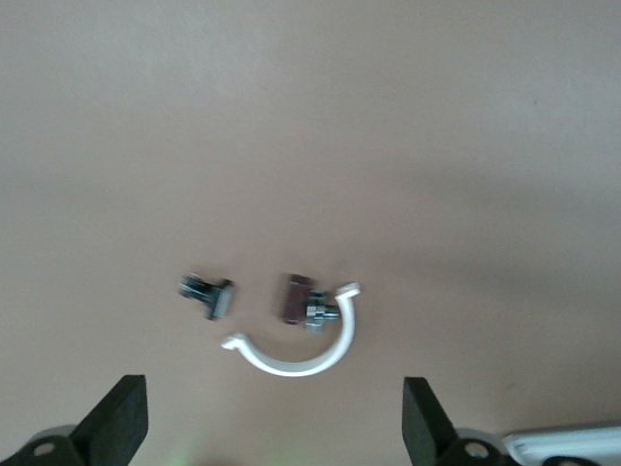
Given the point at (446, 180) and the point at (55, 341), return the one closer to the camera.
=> point at (446, 180)
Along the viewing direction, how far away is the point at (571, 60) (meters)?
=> 0.494
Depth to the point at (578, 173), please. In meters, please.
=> 0.529
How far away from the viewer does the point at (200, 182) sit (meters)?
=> 0.552
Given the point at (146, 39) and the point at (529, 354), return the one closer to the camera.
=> point at (146, 39)
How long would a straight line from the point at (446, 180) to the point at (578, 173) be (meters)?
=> 0.158
